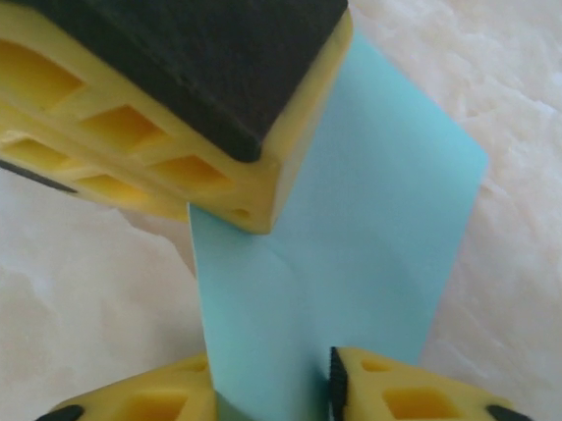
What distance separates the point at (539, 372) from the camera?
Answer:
I'd say 0.129 m.
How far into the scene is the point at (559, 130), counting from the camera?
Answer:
The depth is 0.172 m.
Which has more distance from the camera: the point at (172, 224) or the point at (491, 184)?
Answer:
I think the point at (491, 184).
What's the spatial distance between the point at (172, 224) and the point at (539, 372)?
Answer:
approx 0.132 m
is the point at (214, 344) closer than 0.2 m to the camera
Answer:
yes
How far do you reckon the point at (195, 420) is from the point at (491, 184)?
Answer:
I get 0.139 m.
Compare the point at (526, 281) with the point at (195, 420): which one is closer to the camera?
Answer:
That's the point at (195, 420).
